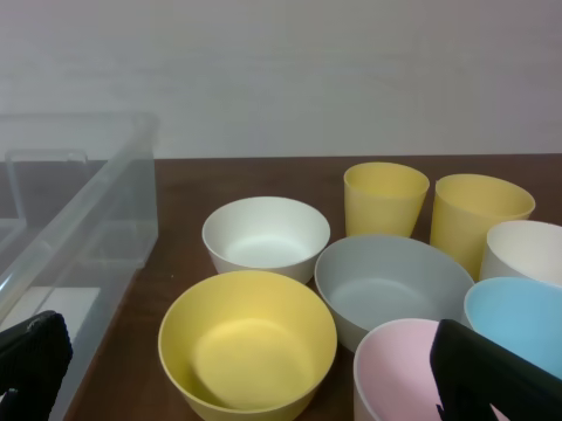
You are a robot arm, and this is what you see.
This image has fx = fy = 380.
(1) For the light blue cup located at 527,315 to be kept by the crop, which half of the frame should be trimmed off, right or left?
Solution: left
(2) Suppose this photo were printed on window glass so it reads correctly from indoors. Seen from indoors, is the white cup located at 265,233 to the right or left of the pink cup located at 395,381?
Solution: left
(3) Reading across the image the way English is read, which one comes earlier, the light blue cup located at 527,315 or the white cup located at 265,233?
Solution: the white cup
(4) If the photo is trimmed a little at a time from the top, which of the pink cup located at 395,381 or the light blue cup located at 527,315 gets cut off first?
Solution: the light blue cup
